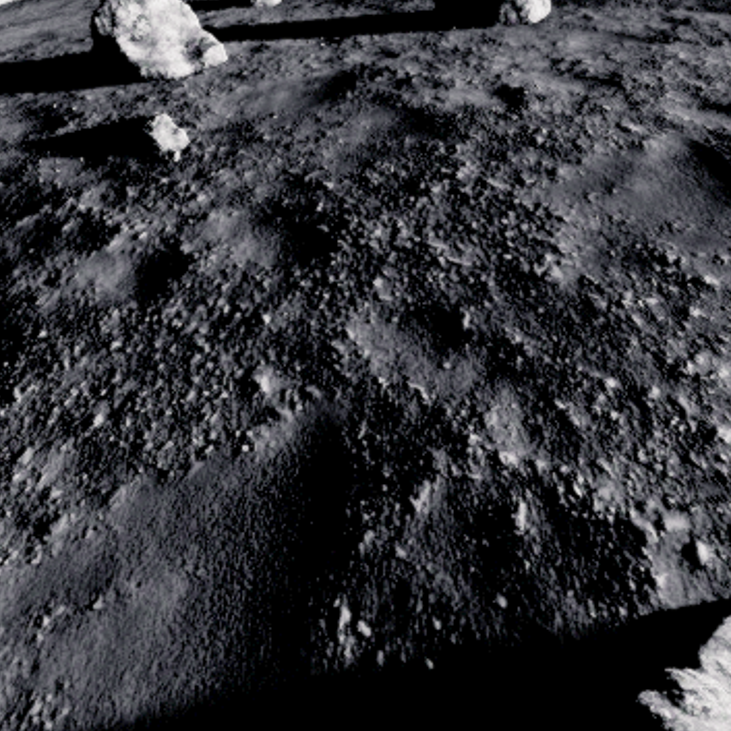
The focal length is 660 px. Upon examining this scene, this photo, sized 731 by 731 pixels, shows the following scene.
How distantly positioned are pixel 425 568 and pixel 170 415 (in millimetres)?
1560

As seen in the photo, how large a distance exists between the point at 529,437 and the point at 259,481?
4.11 feet

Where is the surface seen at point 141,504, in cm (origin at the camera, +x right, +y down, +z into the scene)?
(-101, 62, 305)

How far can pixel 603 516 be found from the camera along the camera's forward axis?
276 cm

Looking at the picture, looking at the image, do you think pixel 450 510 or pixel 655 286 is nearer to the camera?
pixel 450 510

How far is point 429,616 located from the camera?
2.53m

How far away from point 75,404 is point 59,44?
8.99m

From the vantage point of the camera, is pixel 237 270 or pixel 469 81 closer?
pixel 237 270

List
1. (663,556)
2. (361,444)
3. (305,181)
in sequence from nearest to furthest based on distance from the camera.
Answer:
(663,556) → (361,444) → (305,181)

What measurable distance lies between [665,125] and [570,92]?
123 cm

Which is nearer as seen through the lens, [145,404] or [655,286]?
[145,404]

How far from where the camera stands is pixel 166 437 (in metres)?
3.33

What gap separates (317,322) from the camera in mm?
3912

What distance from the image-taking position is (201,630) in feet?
8.47

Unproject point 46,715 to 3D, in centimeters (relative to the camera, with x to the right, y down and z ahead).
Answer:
(-111, 121, 242)

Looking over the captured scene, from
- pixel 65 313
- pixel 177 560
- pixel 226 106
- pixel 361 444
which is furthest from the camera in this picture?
pixel 226 106

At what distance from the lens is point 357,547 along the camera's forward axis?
2.77m

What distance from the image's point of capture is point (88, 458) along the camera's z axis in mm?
3283

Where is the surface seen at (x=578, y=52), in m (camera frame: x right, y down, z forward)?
(2.60, -3.82, 7.78)

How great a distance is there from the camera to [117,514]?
3023 mm

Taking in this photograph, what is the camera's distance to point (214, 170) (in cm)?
572

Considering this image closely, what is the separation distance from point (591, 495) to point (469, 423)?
2.11 ft

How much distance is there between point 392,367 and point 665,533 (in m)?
1.51
